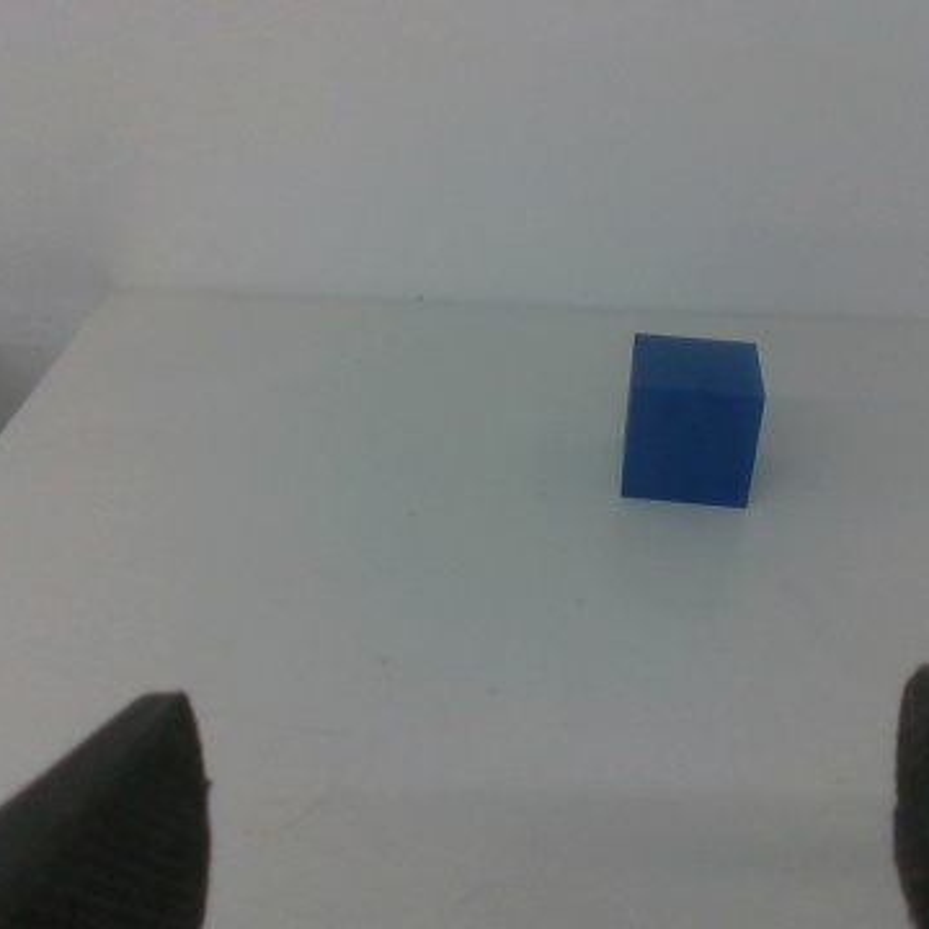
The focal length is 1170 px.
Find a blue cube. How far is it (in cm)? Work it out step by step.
Position in the image: (695, 375)
Edges: (686, 502), (702, 338)
Apparent span = sqrt((702 - 686)**2 + (502 - 338)**2) = 165 px
True span ~ 6.7 cm
Depth = focal length * true span / apparent span = 1170 * 6.7 / 165 = 47.5 cm
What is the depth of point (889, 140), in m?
0.593
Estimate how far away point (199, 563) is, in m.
0.426
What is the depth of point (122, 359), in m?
0.570
